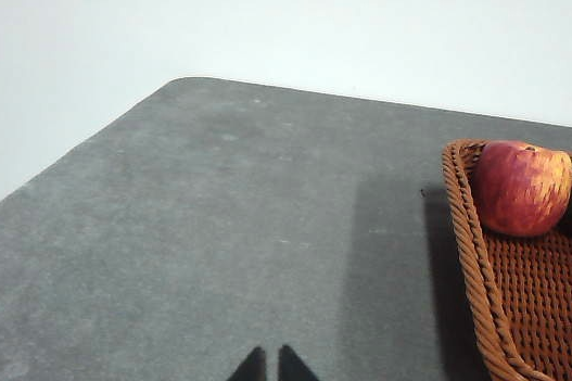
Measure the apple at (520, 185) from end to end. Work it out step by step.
Physical size: about 6.8 cm
Edges: (509, 235), (531, 144)
Apparent size = sqrt((531 - 509)^2 + (235 - 144)^2) = 94 px
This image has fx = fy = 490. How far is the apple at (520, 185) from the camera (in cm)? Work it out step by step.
Depth = focal length * physical size / apparent size = 490 * 6.8 / 94 = 35.4 cm
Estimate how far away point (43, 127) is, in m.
0.79
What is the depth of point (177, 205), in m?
0.41
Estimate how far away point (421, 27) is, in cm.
64.0
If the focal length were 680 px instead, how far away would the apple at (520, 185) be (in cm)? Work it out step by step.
Depth = focal length * physical size / apparent size = 680 * 6.8 / 94 = 49.2 cm
